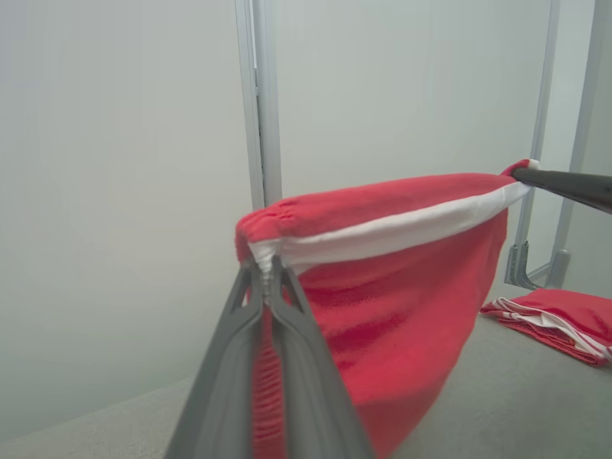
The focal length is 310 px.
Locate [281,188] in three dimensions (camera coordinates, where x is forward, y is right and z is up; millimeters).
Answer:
(676, -53, 87)

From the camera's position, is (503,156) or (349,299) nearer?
(349,299)

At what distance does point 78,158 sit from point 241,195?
0.29m

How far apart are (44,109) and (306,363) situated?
55.8cm

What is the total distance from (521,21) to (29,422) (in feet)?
5.00

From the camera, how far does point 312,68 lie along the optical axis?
650 mm

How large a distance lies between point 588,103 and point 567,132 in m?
0.10

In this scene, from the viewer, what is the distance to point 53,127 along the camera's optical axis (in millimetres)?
425

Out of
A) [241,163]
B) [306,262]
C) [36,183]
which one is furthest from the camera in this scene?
[241,163]

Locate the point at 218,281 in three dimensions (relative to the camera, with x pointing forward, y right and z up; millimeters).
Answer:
(632, -179, -107)

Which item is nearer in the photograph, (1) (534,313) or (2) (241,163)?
(1) (534,313)

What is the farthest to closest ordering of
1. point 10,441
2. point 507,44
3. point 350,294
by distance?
point 507,44 → point 10,441 → point 350,294

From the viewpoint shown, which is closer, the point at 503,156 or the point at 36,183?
the point at 36,183

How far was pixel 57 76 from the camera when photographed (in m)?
0.41

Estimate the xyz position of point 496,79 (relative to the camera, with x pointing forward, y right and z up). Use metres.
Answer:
(0.942, 0.543, 0.431)

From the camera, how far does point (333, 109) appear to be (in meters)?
0.70

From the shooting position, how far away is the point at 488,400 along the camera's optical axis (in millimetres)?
337

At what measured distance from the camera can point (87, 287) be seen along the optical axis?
0.50 m

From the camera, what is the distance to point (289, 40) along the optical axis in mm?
613

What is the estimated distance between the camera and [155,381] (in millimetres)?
600

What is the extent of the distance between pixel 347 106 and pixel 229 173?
1.039 ft

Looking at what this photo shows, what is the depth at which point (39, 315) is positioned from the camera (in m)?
0.47

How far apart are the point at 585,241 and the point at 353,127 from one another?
835 mm
